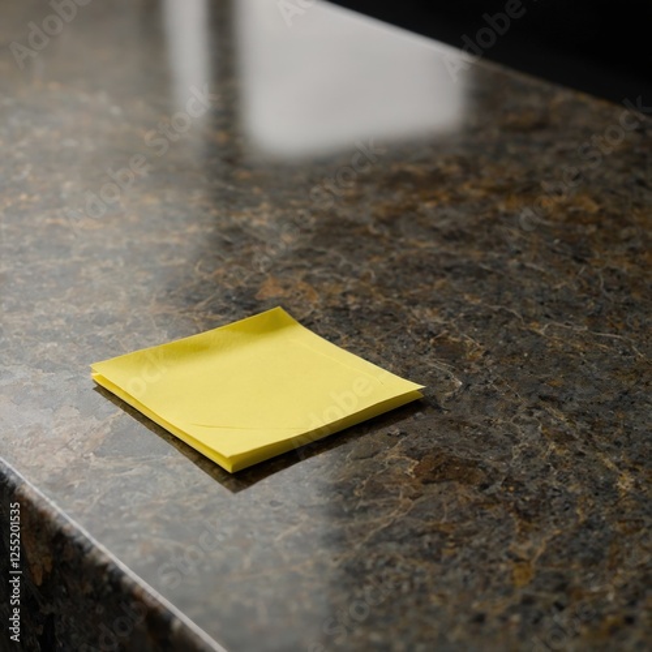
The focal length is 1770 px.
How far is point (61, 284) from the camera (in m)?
0.640
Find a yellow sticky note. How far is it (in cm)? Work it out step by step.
Location: (253, 389)
Edge pixels: (94, 378), (420, 389)
Span in pixels = √((420 - 94)² + (389 - 378)²) = 326 px
True span ≈ 10.5 cm
Distance from the camera = focal length · true span / span in pixels = 1770 · 10.5 / 326 = 57.0 cm
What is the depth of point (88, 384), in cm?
57.9
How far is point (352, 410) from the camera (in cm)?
55.8
